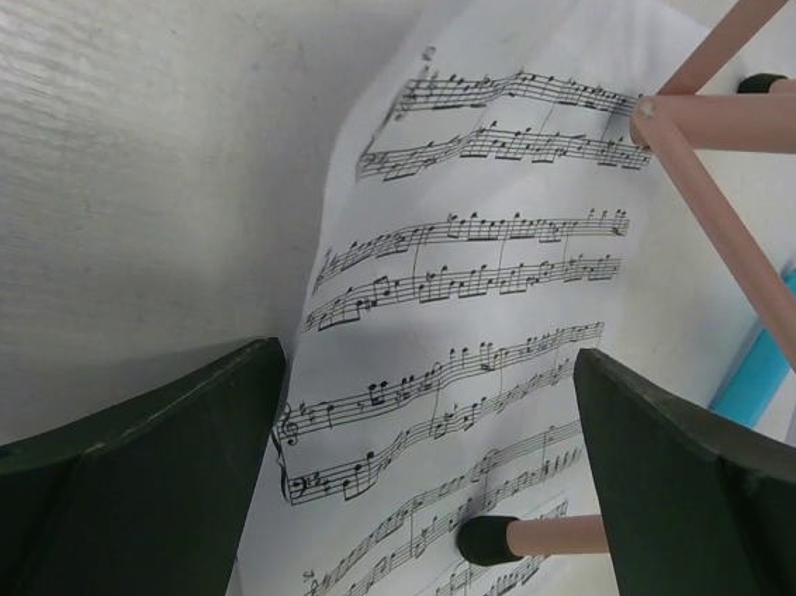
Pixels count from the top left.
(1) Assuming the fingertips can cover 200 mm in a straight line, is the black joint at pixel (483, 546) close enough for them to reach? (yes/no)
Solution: Yes.
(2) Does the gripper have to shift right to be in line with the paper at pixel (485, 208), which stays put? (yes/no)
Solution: Yes.
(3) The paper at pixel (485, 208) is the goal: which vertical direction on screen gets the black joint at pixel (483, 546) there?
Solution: Up.
